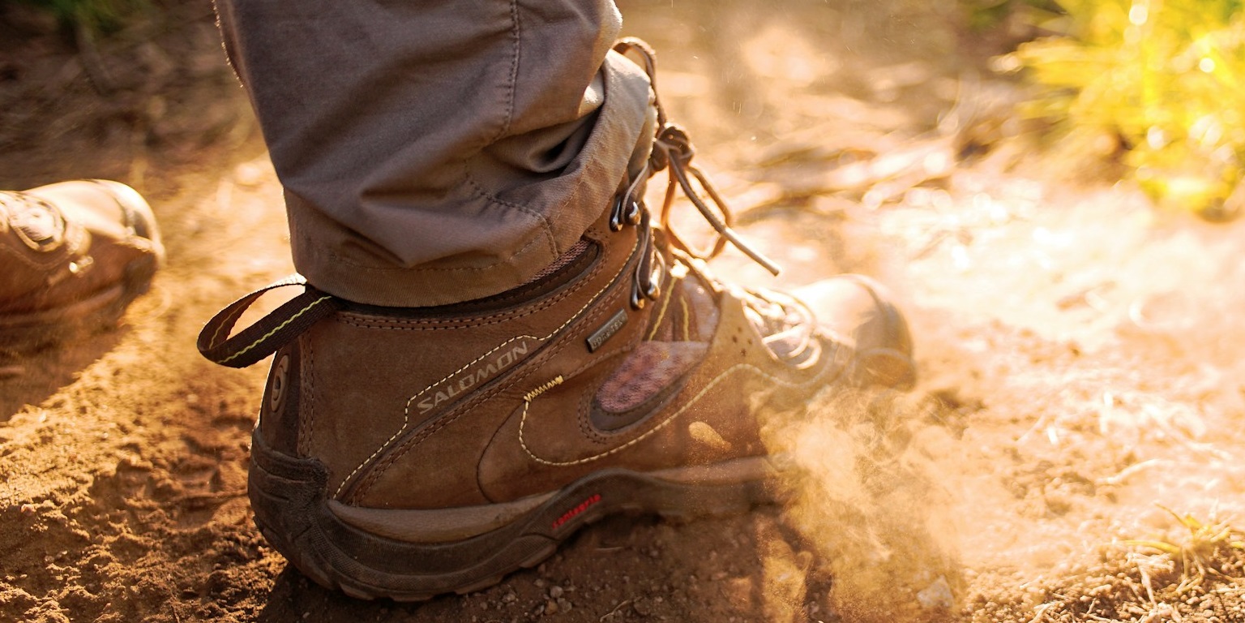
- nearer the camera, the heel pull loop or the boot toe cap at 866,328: the heel pull loop
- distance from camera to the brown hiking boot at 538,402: 43.5 centimetres
